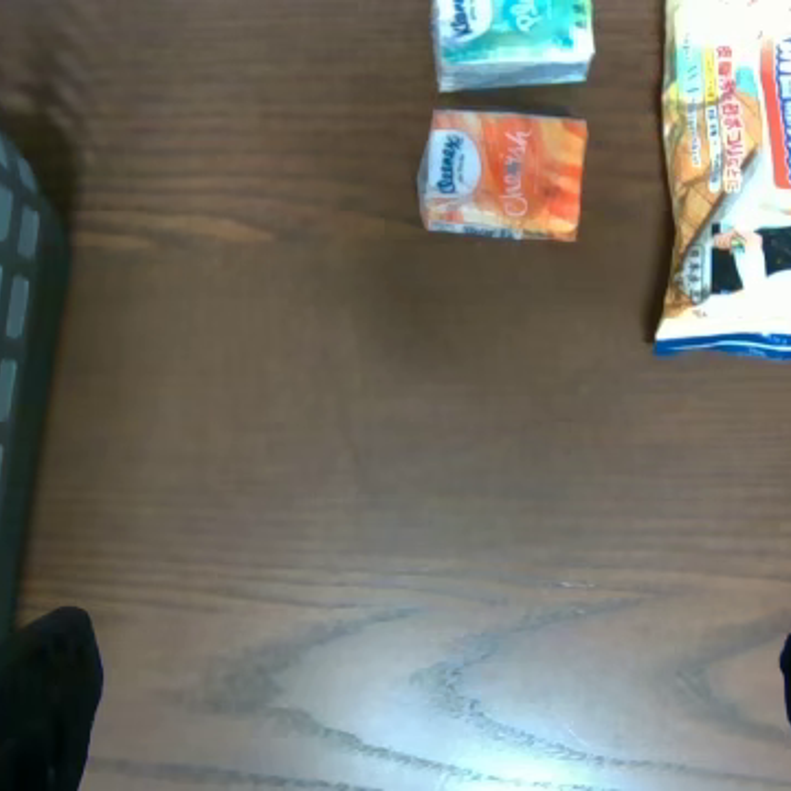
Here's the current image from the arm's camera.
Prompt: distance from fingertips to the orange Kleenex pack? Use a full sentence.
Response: From the end effector fingertips to the orange Kleenex pack it is 27.3 centimeters.

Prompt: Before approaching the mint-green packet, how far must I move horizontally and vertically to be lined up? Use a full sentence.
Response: To face the mint-green packet head-on, the hand should translate 3.4 centimeters to the right and 7.4 centimeters up.

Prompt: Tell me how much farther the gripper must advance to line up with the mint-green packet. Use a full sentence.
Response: Depth-wise, along the approach, the mint-green packet lies in front of the fingers by 29.8 centimeters.

